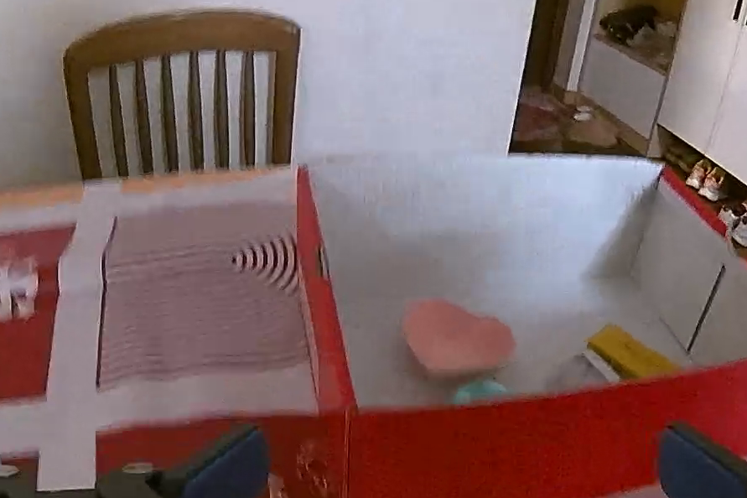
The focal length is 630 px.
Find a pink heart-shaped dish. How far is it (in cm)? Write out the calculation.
Position in the image: (457, 337)
Opposite edges: (402, 326), (507, 362)
Span in pixels = √((507 − 402)² + (362 − 326)²) = 111 px
Actual span ≈ 7.1 cm
Distance = focal length × actual span ÷ span in pixels = 630 × 7.1 ÷ 111 = 40.3 cm
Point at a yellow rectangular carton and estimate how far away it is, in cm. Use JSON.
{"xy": [627, 351], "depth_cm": 39.7}
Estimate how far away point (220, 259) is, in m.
0.450
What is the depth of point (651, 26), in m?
2.795
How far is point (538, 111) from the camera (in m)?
2.977
